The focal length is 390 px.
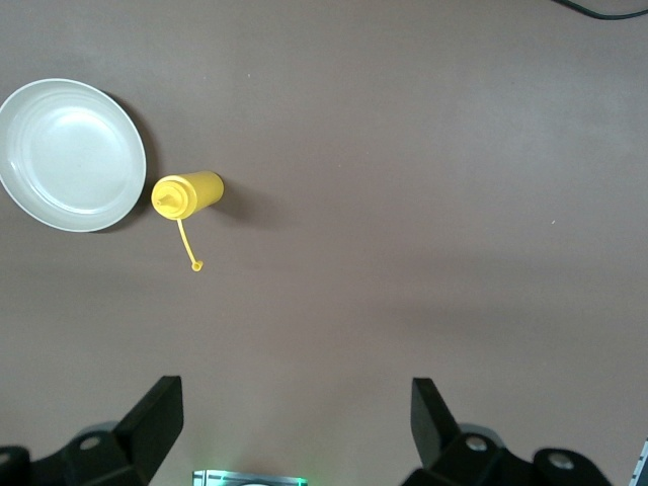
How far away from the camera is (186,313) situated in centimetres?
59.5

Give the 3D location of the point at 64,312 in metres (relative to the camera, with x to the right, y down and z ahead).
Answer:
(-0.399, 0.103, 0.591)

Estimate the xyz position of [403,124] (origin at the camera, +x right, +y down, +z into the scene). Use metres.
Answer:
(0.105, -0.165, 0.534)

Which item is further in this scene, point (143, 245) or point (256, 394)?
point (256, 394)

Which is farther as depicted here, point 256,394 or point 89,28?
point 256,394

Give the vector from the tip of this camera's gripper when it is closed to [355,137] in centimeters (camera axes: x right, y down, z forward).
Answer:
(5.1, -20.7, 37.2)

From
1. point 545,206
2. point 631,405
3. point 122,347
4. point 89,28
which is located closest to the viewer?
point 89,28

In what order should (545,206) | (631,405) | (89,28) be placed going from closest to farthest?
(89,28)
(545,206)
(631,405)

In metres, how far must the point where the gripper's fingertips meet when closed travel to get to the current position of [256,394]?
0.511

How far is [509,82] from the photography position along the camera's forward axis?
52.4 centimetres

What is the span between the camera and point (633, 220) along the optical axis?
0.573 m

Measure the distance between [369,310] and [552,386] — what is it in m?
0.336

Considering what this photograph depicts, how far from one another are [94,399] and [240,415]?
0.773 feet

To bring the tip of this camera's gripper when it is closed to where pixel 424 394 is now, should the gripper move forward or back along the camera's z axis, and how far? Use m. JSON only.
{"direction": "back", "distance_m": 0.031}

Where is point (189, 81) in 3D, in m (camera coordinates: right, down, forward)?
(-0.181, -0.216, 0.516)

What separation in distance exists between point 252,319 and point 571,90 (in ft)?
1.825

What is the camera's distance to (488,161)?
1.798ft

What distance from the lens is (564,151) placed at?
21.53 inches

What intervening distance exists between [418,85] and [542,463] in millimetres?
508

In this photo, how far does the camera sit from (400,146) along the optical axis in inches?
21.28

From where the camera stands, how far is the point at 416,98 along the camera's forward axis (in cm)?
52.6

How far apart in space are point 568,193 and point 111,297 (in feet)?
2.266

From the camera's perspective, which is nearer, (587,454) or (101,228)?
(101,228)

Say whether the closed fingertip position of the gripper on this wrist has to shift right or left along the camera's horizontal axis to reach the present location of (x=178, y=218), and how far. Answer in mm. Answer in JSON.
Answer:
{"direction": "left", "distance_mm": 148}

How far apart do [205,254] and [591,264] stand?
58.0cm

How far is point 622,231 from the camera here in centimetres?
57.7

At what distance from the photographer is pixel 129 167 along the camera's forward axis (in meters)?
0.534
